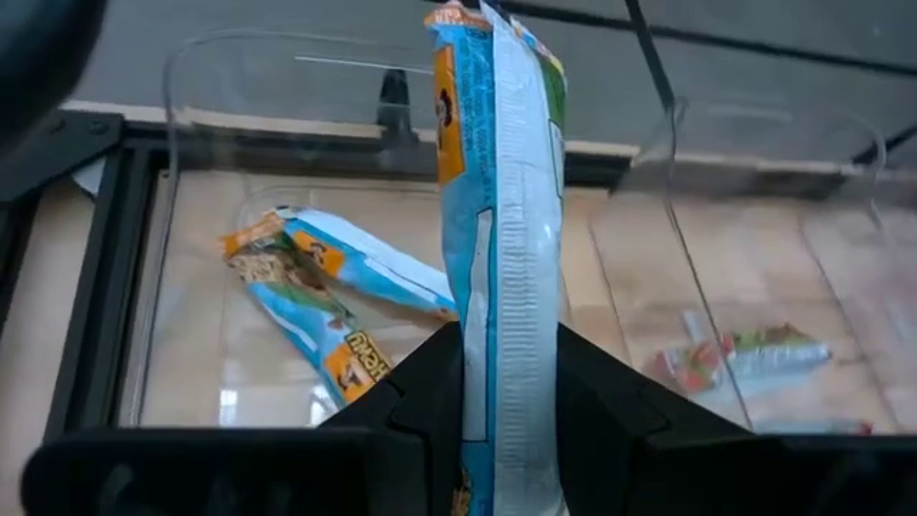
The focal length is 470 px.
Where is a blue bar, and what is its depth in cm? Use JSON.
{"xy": [505, 215], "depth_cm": 8.8}
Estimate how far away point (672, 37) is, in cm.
212.2
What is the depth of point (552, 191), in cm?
9.0
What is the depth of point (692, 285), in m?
0.346
